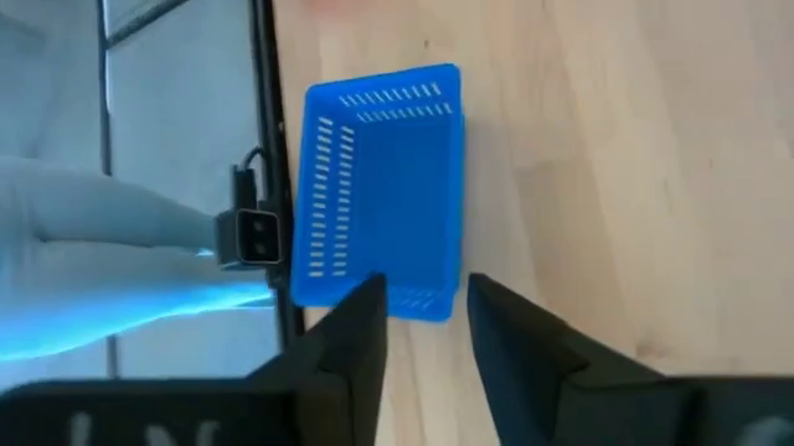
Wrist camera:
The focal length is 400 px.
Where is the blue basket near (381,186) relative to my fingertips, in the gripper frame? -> left by 2.2 centimetres, then down by 2.8 centimetres, then forward by 20.6 centimetres
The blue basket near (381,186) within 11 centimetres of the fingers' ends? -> no
